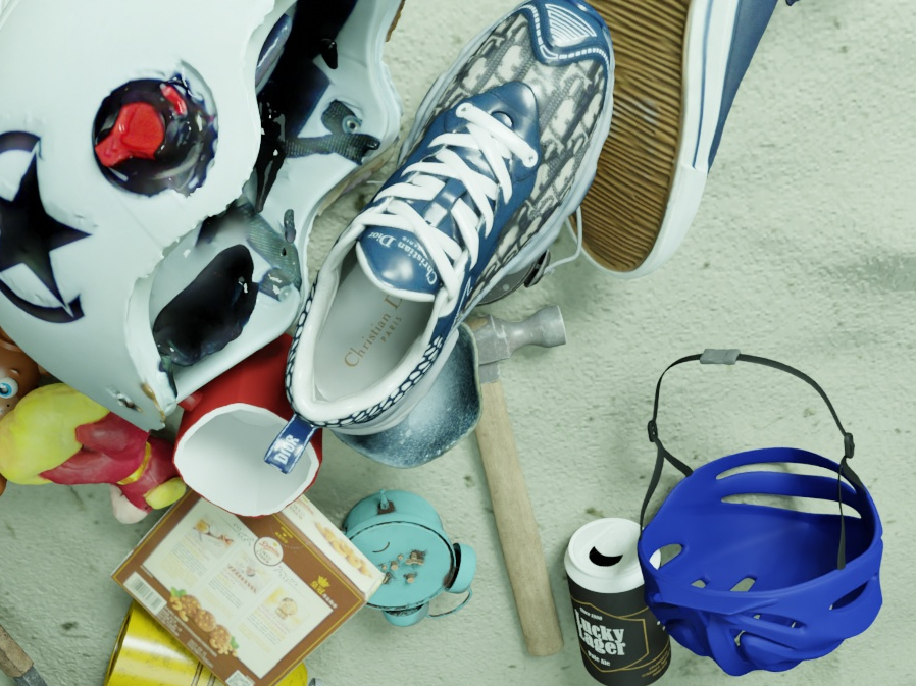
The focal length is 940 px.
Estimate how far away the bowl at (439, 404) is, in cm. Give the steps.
Opposite edges: (345, 444), (473, 336)
Actual size ≈ 10.6 cm
Size in the image = √((473 − 345)² + (444 − 336)²) = 167 px
Depth = focal length × actual size / size in the image = 940 × 10.6 / 167 = 59.7 cm
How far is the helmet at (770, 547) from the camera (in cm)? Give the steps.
Opposite edges: (735, 349), (735, 675)
Actual size ≈ 21.9 cm
Size in the image = 675 − 349 = 326 px
Depth = focal length × actual size / size in the image = 940 × 21.9 / 326 = 63.1 cm
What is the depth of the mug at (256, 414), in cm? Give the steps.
Opposite edges: (278, 337), (277, 512)
Actual size ≈ 11.1 cm
Size in the image = √((278 − 277)² + (512 − 337)²) = 175 px
Depth = focal length × actual size / size in the image = 940 × 11.1 / 175 = 59.6 cm
